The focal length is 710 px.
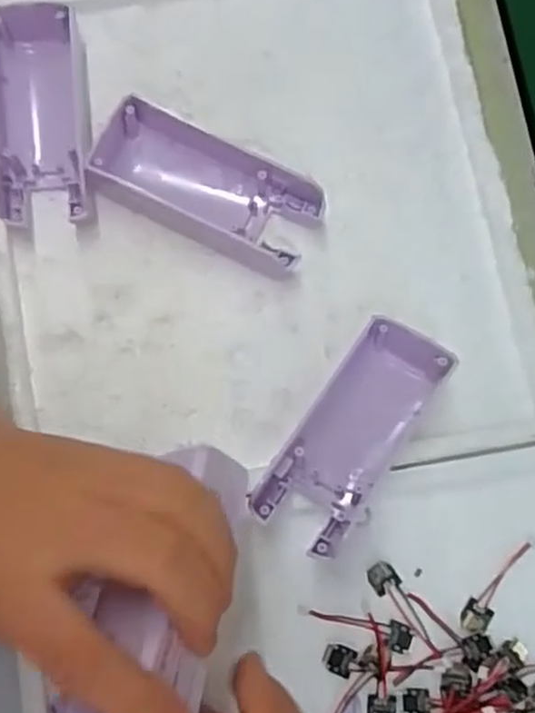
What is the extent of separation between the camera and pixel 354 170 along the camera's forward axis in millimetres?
373

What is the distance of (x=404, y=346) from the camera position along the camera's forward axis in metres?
0.33

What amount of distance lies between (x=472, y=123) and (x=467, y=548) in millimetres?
214

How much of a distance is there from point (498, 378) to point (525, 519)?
6.7 cm

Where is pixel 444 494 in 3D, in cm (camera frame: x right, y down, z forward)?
(8.2, 6.5, 32.7)

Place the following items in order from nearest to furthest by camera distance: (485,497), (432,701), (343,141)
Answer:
1. (432,701)
2. (485,497)
3. (343,141)

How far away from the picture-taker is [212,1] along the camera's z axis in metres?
0.39

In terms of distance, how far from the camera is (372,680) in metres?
0.30

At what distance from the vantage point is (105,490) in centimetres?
22.4

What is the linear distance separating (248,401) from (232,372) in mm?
16

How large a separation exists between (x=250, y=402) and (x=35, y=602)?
15.4cm

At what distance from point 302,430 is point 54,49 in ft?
0.78

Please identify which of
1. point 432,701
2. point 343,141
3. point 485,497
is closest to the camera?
point 432,701

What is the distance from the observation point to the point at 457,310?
34.6cm

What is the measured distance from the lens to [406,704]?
0.30 m

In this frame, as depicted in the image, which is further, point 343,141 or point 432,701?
point 343,141

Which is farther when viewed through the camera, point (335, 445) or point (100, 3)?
point (100, 3)

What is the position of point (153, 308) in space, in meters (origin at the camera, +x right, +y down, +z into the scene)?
(-0.056, -0.023, 0.347)

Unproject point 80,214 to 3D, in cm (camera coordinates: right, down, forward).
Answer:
(-9.0, -6.7, 34.2)

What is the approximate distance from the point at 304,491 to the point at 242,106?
206 mm

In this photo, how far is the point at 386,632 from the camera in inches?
12.16

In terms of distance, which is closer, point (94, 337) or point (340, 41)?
point (94, 337)

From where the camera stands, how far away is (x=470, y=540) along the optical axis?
324 mm
